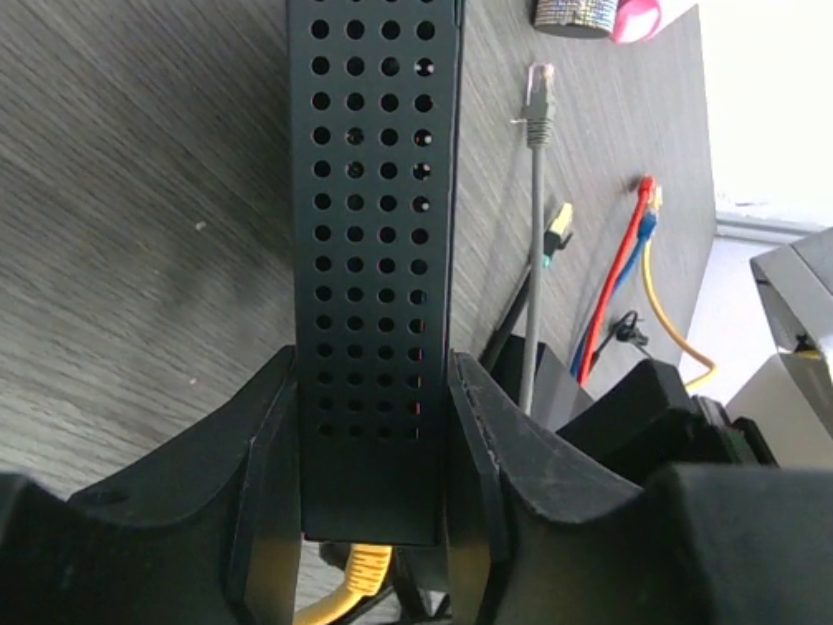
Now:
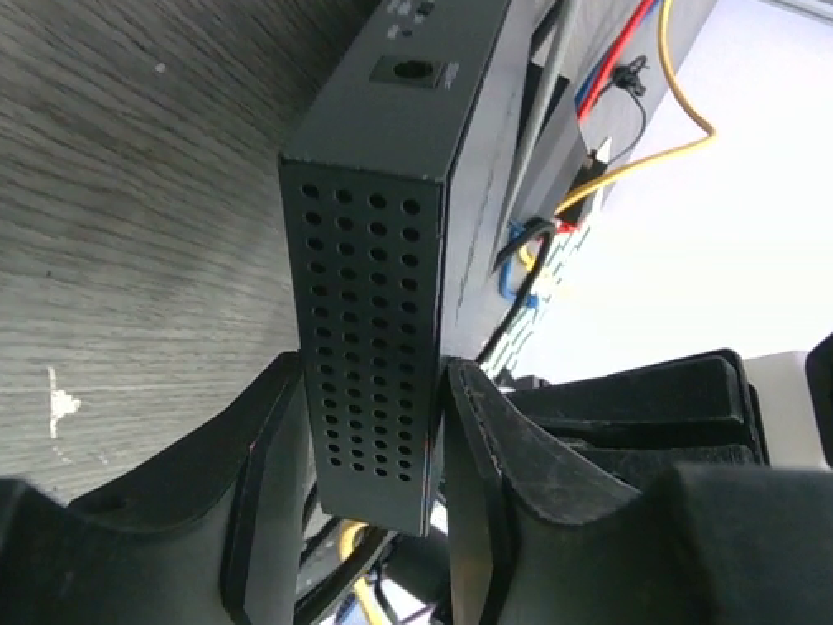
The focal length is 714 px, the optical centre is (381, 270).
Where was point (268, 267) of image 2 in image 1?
hidden
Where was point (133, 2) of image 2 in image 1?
[170, 339]
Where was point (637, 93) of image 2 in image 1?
[640, 343]
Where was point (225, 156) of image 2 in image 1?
hidden
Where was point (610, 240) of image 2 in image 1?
hidden
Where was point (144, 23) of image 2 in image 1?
[178, 351]
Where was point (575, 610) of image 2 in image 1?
on the gripper
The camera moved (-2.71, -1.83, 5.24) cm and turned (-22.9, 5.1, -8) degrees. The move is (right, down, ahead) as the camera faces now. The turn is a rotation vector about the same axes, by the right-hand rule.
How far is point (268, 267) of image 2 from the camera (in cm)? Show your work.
Same point in image 1: hidden, so can't triangulate
Depth by eye: about 22.4 cm
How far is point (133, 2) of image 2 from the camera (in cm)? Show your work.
Same point in image 1: (170, 339)
Lens distortion: small
Without the rotation = (170, 339) rotated by (22.9, -5.1, 8) degrees = (98, 6)
Parallax in x = 98 - 133 = -35 px
Pixels from centre = 98 - 381 = -283 px
Depth = (focal length * move right - pixels from centre * move ahead) / parallax = (714 * (-2.71) - (-283) * 5.24) / (-35) = (-1934.94 - (-1482.92)) / (-35) = -452.02 / (-35) = 12.9 cm
